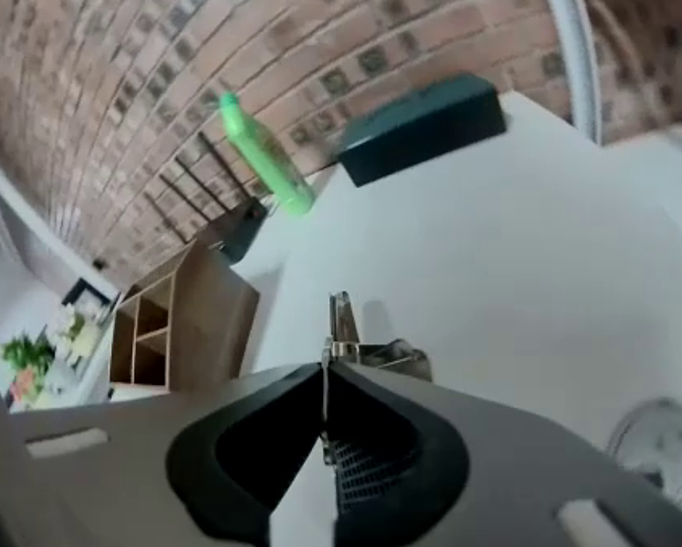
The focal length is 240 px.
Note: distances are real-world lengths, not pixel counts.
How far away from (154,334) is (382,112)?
43.4 cm

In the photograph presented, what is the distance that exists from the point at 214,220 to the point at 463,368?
0.593 m

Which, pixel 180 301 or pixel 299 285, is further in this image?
pixel 299 285

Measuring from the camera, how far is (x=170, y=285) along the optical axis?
9.21 inches

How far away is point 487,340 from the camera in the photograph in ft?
0.494

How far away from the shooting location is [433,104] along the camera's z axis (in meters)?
0.264

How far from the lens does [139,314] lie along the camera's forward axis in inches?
9.57

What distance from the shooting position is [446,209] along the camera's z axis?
0.785 feet

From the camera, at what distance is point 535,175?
0.197 m

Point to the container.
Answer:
(181,308)

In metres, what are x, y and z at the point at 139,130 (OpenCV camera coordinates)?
(-0.546, -0.374, 0.470)

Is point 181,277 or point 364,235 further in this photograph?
point 364,235

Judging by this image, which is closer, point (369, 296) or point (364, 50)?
point (369, 296)

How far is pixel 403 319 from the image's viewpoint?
0.194 m

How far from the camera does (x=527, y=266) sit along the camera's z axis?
0.161 metres

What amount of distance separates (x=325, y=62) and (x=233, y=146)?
28.9 centimetres

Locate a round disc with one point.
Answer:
(655, 447)

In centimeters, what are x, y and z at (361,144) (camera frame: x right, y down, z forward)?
(2.9, -17.7, 30.8)

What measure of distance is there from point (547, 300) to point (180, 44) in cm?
68.4
